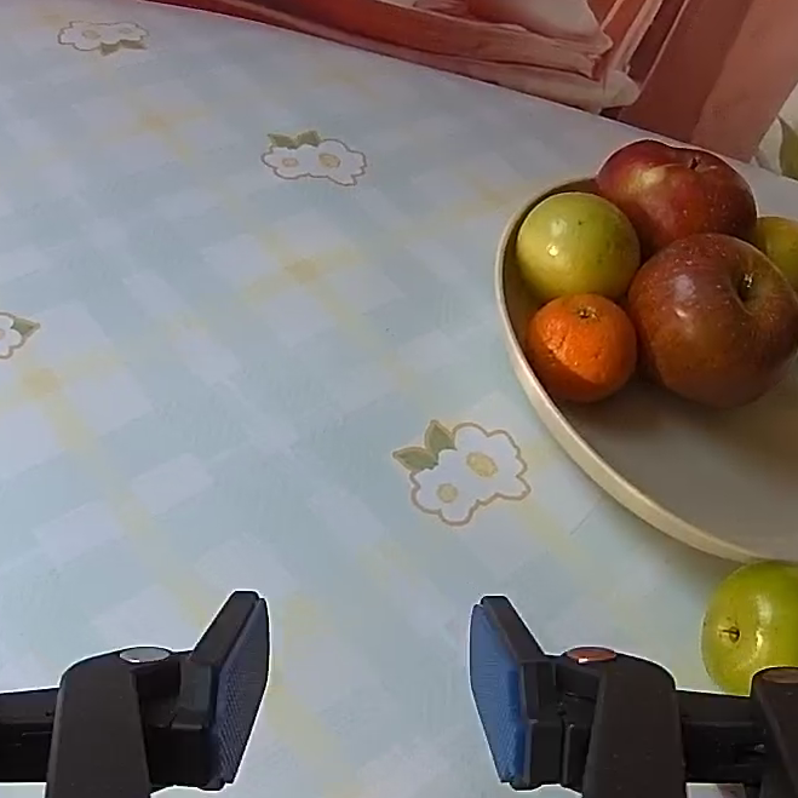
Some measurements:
Before the grasp: does the orange @ column 579, row 343 fit within a 1.7 cm grip aperture?
no
please estimate depth for the green apple @ column 775, row 616
about 24.2 cm
What depth would a depth sensor at the camera report for the brown fruit @ column 721, row 327?
about 29.5 cm
Tell me the distance from the viewpoint to the orange @ column 579, row 343.
about 30.4 cm
